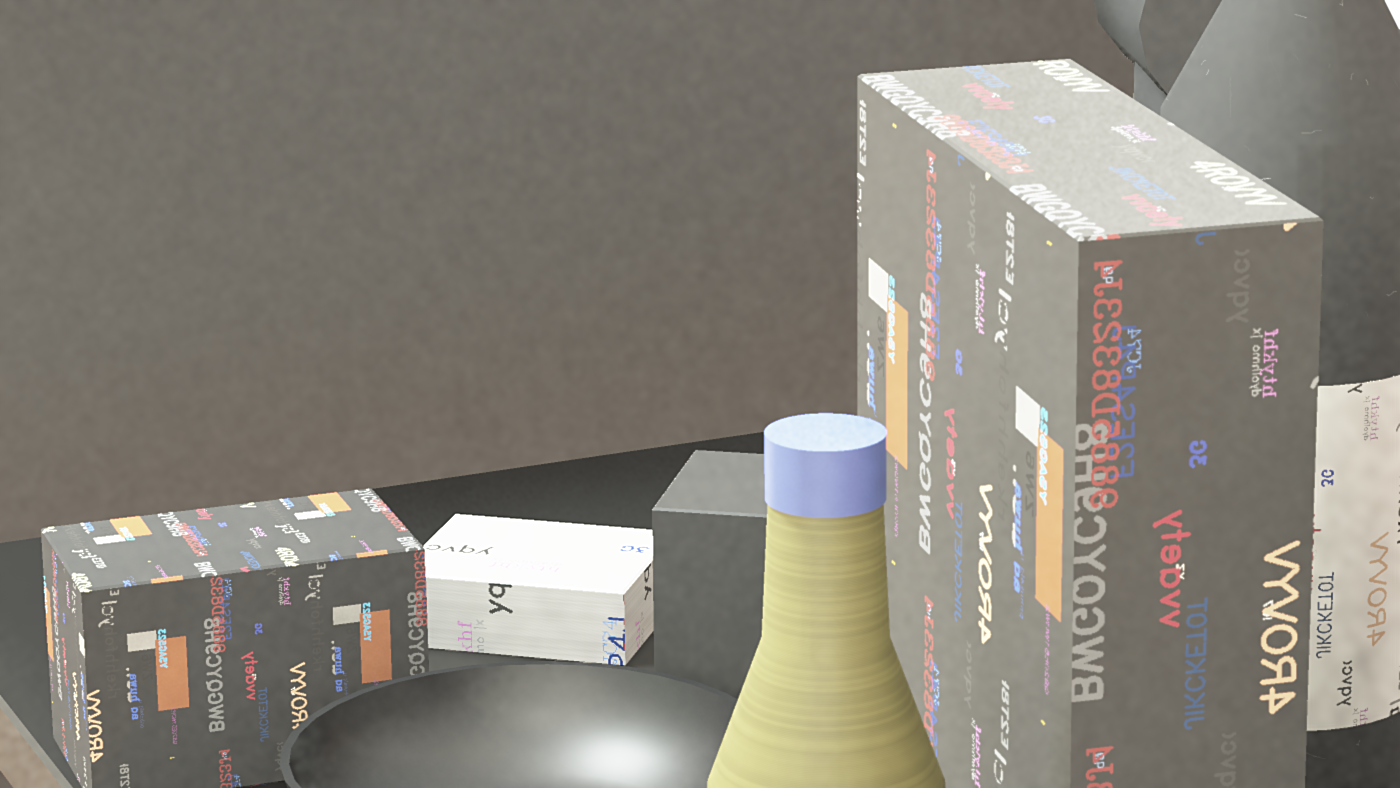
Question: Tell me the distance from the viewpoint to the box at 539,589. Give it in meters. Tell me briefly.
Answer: 1.55 meters, roughly.

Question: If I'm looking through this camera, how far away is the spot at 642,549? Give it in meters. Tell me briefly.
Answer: I'd estimate 1.59 meters.

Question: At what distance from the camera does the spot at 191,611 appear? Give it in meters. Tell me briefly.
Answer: Looks like 1.43 meters.

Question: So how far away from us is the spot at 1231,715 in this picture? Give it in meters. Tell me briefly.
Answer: 1.08 meters.

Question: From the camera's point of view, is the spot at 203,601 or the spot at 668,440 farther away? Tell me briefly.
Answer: The spot at 668,440 is the farther one.

